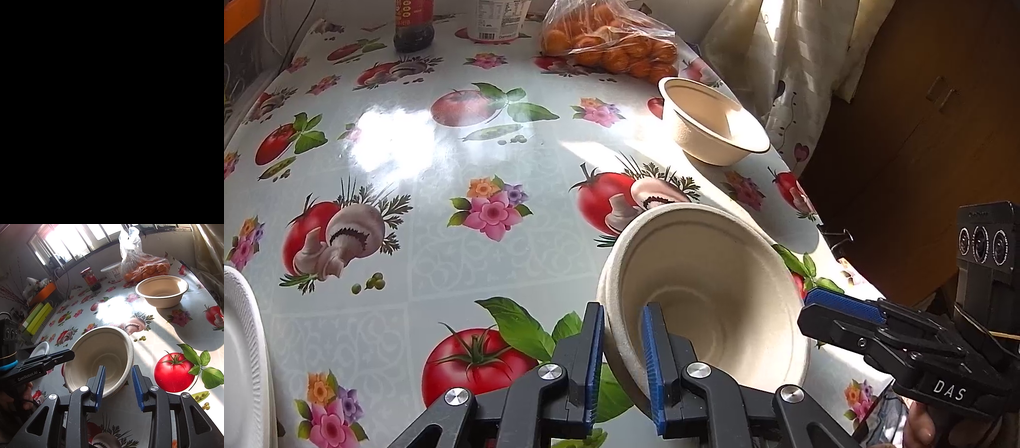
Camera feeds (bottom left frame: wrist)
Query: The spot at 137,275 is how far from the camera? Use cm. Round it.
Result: Looks like 36cm.
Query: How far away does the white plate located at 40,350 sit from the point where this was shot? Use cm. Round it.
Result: I'd say 40cm.
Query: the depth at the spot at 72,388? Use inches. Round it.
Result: About 6in.
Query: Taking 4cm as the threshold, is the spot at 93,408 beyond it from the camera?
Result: Yes
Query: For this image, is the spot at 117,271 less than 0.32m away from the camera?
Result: No
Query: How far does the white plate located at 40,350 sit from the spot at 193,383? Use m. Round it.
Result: Somewhere around 0.53m.
